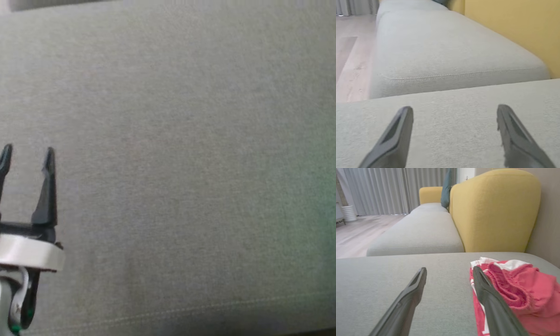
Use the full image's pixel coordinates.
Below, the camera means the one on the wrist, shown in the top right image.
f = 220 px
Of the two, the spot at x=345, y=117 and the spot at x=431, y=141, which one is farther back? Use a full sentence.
Of the two, the spot at x=345, y=117 and the spot at x=431, y=141, the farther is the spot at x=345, y=117.
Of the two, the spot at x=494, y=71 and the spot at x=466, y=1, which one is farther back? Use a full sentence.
Of the two, the spot at x=494, y=71 and the spot at x=466, y=1, the farther is the spot at x=466, y=1.
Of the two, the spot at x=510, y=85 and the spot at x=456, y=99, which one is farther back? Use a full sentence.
Of the two, the spot at x=510, y=85 and the spot at x=456, y=99, the farther is the spot at x=510, y=85.
